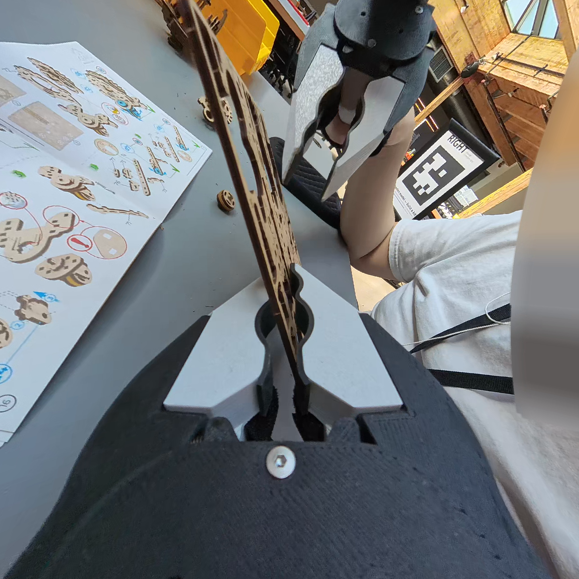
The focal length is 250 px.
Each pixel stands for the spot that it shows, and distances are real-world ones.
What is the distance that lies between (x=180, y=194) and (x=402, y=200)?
888 millimetres

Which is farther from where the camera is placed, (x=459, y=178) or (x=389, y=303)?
(x=459, y=178)

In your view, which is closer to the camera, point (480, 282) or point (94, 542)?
point (94, 542)

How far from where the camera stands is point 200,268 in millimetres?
200

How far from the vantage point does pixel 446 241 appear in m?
0.38

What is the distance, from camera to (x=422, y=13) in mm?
182

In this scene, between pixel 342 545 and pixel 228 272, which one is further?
pixel 228 272

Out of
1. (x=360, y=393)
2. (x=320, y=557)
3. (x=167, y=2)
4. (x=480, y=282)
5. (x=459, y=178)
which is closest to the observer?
(x=320, y=557)

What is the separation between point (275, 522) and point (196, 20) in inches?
4.53

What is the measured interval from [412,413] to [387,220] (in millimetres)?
399

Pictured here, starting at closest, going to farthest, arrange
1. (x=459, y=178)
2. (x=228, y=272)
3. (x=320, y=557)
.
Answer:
(x=320, y=557) → (x=228, y=272) → (x=459, y=178)

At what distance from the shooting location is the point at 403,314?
1.168ft

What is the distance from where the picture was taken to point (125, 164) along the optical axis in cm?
19.3

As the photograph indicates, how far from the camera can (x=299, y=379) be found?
7.4cm

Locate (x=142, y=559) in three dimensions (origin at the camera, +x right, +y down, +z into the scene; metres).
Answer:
(-0.023, 0.043, 0.039)

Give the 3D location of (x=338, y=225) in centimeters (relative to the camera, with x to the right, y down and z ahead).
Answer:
(8.9, -11.6, 44.6)

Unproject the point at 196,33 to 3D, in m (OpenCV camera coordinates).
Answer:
(-0.025, -0.069, 0.066)

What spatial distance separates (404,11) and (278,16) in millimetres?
1622

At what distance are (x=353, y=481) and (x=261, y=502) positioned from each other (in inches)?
0.69

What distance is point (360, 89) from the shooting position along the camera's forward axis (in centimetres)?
20.9

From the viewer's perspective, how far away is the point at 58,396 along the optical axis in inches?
4.37

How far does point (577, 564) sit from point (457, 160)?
90.4 cm

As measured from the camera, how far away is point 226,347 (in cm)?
8.2
